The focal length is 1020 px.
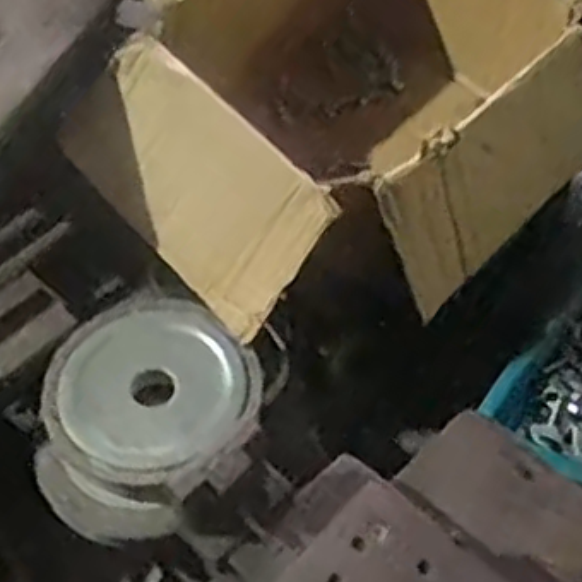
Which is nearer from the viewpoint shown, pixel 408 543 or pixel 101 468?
pixel 408 543

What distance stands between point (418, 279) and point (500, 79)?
0.344 meters

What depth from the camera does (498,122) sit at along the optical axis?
83.9cm

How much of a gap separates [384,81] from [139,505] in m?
0.499

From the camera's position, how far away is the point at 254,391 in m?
0.791

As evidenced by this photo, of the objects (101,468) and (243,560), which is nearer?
(243,560)

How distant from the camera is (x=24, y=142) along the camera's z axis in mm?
915

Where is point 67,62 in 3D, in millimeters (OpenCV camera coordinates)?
(-189, -194, 866)

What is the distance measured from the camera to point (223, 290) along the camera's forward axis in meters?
0.823

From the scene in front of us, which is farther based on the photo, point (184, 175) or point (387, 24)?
point (387, 24)

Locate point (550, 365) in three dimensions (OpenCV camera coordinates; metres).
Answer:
(0.227, 0.065, 0.885)

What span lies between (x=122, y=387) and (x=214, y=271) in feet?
0.386

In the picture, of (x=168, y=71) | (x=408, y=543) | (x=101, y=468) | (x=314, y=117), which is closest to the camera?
(x=408, y=543)

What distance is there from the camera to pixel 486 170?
84.9cm

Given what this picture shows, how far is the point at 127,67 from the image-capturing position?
2.828 feet

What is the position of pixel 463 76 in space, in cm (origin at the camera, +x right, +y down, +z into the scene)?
(18.1, -22.6, 105.6)

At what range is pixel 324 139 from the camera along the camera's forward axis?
999 mm

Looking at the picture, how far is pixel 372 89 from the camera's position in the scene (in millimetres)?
1020

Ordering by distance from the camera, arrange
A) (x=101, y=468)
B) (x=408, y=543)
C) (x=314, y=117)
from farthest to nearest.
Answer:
1. (x=314, y=117)
2. (x=101, y=468)
3. (x=408, y=543)

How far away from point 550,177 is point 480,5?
0.649 ft

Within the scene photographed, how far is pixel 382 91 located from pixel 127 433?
45.2 cm

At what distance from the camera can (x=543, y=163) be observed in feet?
3.031

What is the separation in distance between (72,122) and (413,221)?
1.026ft
